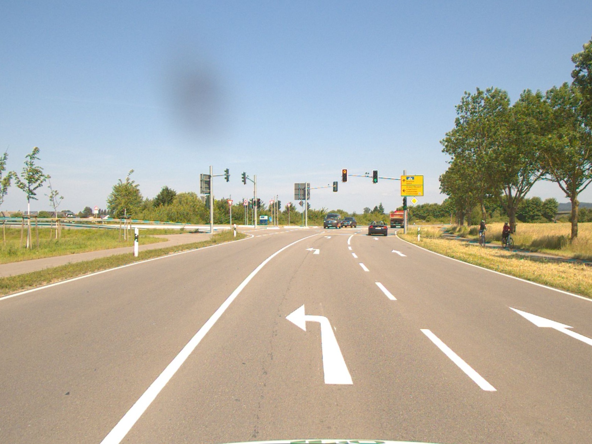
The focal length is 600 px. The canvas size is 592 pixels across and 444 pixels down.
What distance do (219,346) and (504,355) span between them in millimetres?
3300

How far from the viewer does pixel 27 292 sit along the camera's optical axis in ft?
39.1

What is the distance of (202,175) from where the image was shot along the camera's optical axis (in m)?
56.3

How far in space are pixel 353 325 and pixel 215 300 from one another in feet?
10.5

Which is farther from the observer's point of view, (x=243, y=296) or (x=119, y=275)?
(x=119, y=275)

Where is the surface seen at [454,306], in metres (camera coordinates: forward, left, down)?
(10.56, -2.80, 1.43)

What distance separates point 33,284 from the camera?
42.9ft

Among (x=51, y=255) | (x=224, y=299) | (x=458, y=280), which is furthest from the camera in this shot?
(x=51, y=255)

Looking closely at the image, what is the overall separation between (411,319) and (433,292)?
3.49 metres

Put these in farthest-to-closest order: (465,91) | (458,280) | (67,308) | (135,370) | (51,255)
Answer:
1. (465,91)
2. (51,255)
3. (458,280)
4. (67,308)
5. (135,370)

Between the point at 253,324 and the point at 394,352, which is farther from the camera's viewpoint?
the point at 253,324

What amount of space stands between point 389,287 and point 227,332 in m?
6.09

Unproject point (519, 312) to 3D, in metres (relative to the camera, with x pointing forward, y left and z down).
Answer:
(10.04, -3.78, 1.45)

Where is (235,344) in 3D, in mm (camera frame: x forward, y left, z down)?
(7167, 721, 1400)

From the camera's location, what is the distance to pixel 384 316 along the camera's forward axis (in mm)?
9402

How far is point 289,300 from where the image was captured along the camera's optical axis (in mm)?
11044

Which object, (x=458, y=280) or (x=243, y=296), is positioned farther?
(x=458, y=280)

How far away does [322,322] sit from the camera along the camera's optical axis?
364 inches

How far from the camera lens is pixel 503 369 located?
20.3ft

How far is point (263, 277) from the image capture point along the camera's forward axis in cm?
1520

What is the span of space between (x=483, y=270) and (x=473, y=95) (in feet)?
115

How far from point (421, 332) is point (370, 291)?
449 cm

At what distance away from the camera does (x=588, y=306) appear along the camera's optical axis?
10885mm
